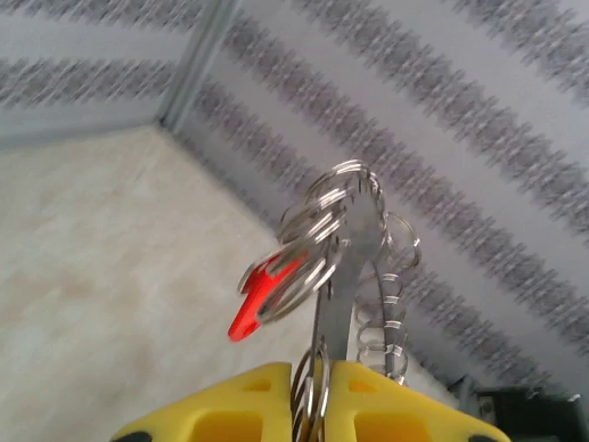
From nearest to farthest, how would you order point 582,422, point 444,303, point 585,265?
point 582,422, point 585,265, point 444,303

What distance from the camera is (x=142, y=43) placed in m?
0.712

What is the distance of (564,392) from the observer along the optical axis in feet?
2.300

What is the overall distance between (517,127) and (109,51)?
23.76 inches

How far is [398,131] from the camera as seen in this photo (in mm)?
705

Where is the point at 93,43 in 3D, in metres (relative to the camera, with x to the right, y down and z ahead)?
(-0.282, -0.249, 0.633)

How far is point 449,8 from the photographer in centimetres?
62.0

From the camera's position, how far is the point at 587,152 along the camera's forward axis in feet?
1.949

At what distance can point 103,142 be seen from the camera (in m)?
0.704

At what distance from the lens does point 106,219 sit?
23.41 inches

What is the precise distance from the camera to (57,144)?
64.6 cm

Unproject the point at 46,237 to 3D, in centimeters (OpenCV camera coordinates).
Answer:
(-28.8, 1.9, 52.4)

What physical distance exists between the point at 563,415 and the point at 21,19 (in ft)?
2.104

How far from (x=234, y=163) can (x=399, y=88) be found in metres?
0.343

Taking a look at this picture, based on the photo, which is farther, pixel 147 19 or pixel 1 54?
pixel 147 19

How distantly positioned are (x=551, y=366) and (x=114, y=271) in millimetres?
667

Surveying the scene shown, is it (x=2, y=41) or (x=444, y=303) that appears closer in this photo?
(x=2, y=41)

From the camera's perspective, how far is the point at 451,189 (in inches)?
27.24

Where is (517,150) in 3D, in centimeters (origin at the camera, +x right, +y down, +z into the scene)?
(32.1, -10.1, 63.3)

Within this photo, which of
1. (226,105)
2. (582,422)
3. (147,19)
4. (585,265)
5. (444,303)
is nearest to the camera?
(582,422)

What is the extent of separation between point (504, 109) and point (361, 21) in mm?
251

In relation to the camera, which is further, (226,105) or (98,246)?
(226,105)

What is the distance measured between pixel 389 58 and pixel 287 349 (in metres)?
0.452
